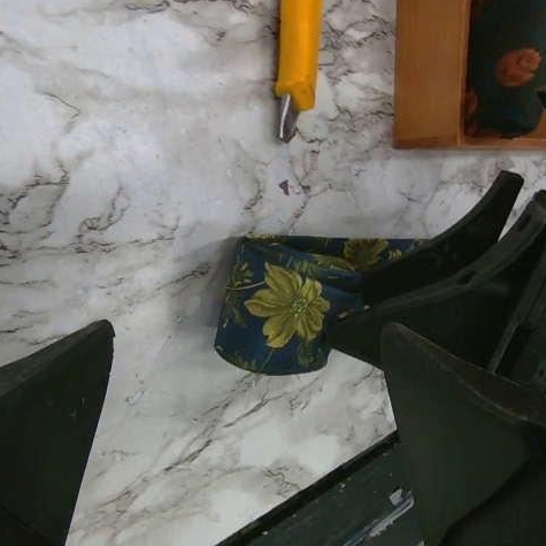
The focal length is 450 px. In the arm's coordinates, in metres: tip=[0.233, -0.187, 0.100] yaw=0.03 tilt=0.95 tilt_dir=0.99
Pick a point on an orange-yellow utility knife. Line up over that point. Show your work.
Orange-yellow utility knife: pixel (302, 10)
Where the gripper would land: (139, 294)
Offset right in the image ≈ 0.080 m
Offset up in the image ≈ 0.140 m
Image right, in the arm's axes = (cos(yaw), sin(yaw)) = (cos(0.03), sin(0.03)) = (1.000, 0.030)
Image up, in the arm's axes = (-sin(yaw), cos(yaw)) = (-0.030, 1.000)
Move = offset right × image right + offset up × image up = 0.080 × (1.000, 0.030) + 0.140 × (-0.030, 1.000) = (0.076, 0.142) m
Target = tip + move = (0.233, -0.187) + (0.076, 0.142) = (0.309, -0.045) m
Length of the move = √(0.076² + 0.142²) = 0.161 m
Already lined up (within 0.02 m)? 0.161 ≥ 0.02, so no
